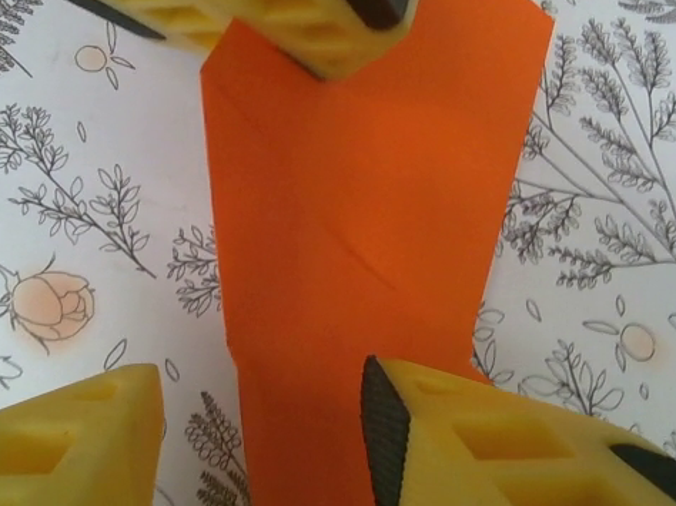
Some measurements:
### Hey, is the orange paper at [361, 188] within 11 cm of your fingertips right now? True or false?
true

